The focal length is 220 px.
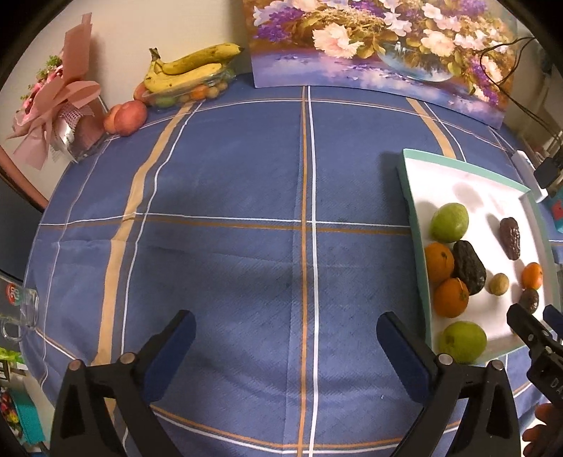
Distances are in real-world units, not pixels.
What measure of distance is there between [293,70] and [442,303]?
41.1cm

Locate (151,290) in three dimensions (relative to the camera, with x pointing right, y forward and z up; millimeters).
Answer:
(-133, 187, -60)

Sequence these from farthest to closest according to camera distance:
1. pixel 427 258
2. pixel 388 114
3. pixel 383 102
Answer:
1. pixel 383 102
2. pixel 388 114
3. pixel 427 258

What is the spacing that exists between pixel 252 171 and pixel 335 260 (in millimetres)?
136

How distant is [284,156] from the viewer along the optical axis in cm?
25.0

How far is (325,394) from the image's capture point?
0.438 feet

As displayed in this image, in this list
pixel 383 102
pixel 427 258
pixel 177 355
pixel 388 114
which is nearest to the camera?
pixel 177 355

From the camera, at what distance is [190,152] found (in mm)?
273

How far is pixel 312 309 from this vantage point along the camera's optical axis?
170mm

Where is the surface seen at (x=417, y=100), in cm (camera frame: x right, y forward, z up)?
(26.9, 31.9, 26.6)

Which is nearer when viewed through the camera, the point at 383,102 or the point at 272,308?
the point at 272,308

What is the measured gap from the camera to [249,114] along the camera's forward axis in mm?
301

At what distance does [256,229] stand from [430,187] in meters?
0.210

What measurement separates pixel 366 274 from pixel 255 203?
12.9 centimetres

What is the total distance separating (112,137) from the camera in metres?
0.357

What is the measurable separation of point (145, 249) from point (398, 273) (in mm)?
263

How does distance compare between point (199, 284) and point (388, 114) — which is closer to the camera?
point (199, 284)

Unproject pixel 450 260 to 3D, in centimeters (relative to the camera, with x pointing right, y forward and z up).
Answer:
(14.8, 14.7, -2.4)

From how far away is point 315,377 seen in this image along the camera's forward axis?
142 millimetres

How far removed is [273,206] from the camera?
220 millimetres

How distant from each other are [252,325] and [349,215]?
0.137 m

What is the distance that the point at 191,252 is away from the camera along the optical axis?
0.665 feet

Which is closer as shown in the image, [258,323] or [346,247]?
[258,323]
